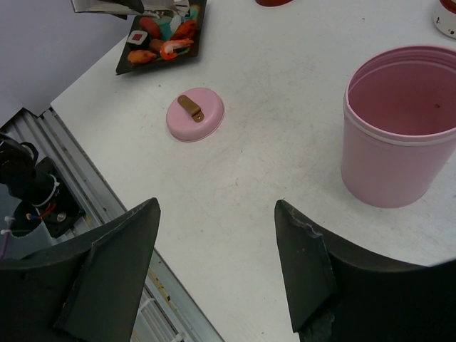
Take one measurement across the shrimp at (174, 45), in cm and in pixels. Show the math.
Real size: about 5.8 cm
Edges: (161, 57), (183, 39)
Size in the image = sqrt((183 - 161)^2 + (57 - 39)^2) = 28 px
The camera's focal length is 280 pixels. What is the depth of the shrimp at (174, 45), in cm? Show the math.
Distance from the camera = focal length * real size / size in the image = 280 * 5.8 / 28 = 58.0 cm
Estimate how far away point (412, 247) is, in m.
0.317
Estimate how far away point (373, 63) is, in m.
0.267
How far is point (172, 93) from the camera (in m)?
0.569
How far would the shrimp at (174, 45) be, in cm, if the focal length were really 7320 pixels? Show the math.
Distance from the camera = focal length * real size / size in the image = 7320 * 5.8 / 28 = 1516.3 cm
